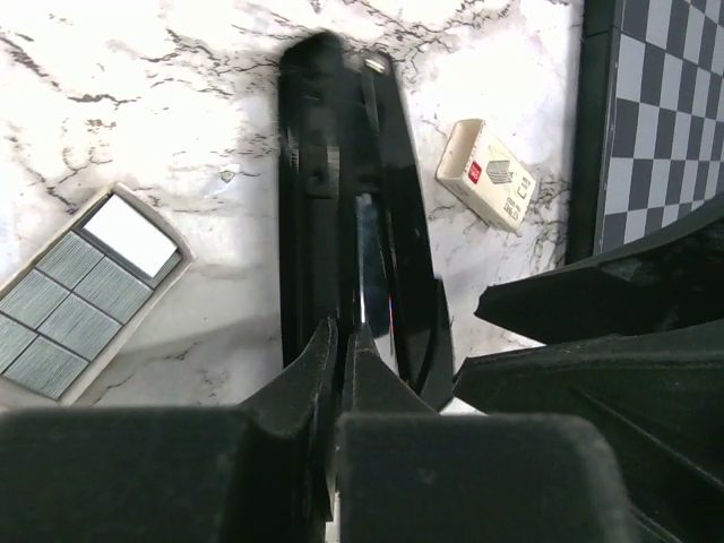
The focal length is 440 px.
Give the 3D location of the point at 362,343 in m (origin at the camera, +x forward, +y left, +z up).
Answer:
(0.120, 0.001, -0.018)

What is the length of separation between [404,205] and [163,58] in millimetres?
89

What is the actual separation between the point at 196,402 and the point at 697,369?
148 millimetres

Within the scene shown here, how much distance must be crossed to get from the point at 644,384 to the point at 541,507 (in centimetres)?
10.9

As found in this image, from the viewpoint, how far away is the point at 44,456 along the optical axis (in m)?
0.03

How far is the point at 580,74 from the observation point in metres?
0.27

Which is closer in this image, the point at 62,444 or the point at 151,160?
the point at 62,444

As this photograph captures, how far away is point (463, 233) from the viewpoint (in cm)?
22.6

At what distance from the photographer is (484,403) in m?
0.14

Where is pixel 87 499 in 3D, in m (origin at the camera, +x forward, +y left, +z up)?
(0.030, 0.019, -0.015)

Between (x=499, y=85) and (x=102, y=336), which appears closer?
(x=102, y=336)

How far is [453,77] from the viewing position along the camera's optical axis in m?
0.20

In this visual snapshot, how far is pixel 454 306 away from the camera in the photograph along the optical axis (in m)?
0.23

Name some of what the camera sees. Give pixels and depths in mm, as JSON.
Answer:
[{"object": "black stapler", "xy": [341, 170], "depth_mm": 145}, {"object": "narrow silvery channel", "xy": [362, 242], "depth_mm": 155}, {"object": "white staple box", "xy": [489, 174], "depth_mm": 206}]

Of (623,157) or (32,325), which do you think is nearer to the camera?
(32,325)

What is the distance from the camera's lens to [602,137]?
0.27 metres

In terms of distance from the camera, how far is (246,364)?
0.523 ft

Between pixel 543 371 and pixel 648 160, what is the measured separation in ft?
0.86
